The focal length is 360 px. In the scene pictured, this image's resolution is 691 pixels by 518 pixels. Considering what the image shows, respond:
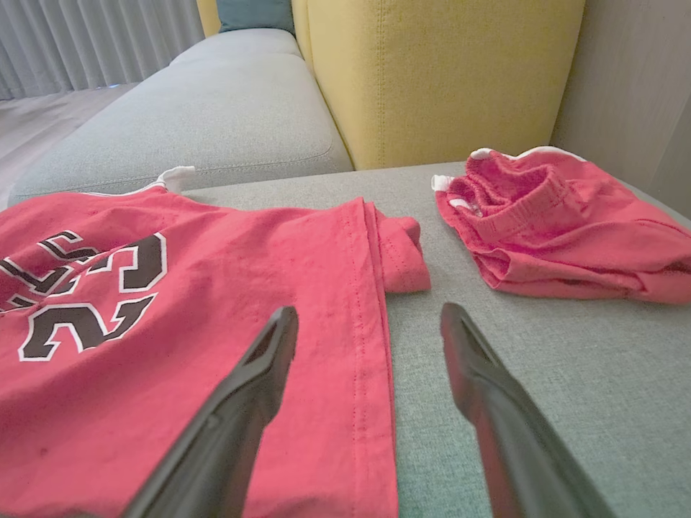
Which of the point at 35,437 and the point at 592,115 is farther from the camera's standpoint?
the point at 592,115

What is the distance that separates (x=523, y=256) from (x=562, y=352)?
5.9 cm

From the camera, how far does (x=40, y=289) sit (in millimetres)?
236

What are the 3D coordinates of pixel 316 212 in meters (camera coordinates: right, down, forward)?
(-0.020, -0.032, 0.253)

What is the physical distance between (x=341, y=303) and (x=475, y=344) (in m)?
0.124

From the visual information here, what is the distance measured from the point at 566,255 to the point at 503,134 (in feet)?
1.276

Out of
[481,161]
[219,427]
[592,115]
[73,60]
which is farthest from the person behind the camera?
[73,60]

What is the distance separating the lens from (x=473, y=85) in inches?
19.42

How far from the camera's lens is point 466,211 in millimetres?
272

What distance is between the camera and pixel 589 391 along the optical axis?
0.170 m

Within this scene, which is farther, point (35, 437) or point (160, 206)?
point (160, 206)

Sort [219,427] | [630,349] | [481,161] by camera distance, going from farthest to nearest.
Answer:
[481,161]
[630,349]
[219,427]

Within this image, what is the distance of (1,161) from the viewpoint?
1790 mm

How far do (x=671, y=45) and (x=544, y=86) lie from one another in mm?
151

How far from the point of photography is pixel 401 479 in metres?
0.145

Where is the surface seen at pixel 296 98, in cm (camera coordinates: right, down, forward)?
(-10.7, -35.6, 82.1)

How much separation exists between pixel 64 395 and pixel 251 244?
126mm

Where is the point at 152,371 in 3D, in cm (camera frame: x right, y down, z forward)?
(-10.3, 6.0, 18.9)

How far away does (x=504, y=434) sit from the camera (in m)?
0.065

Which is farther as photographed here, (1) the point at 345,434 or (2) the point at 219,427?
(1) the point at 345,434

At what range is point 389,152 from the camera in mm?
550

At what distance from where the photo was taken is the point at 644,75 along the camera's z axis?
41.8cm

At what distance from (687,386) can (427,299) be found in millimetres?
146
